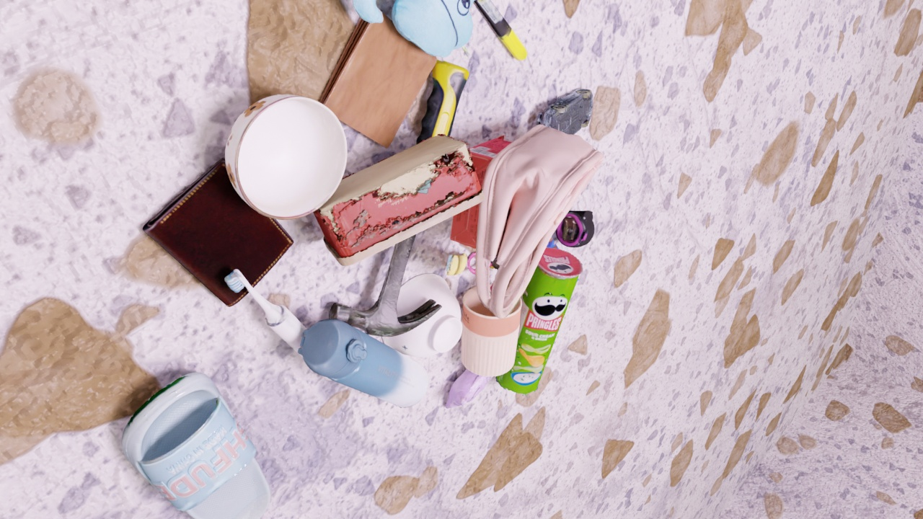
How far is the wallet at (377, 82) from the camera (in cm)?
68.5
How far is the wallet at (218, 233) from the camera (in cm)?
63.2
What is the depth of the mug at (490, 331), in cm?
94.8
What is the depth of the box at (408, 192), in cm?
68.1
